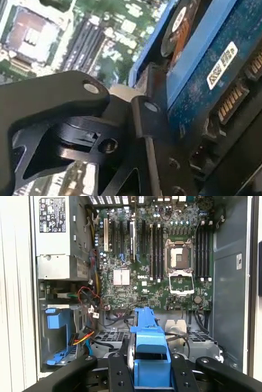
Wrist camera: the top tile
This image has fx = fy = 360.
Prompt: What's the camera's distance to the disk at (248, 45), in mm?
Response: 101 mm

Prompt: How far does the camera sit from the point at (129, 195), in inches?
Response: 3.4 in

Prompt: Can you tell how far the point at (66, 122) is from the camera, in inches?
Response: 4.1 in

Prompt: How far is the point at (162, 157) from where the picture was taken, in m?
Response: 0.092 m

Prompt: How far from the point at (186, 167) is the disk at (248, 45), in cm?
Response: 4.0 cm

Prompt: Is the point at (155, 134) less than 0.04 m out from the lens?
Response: No

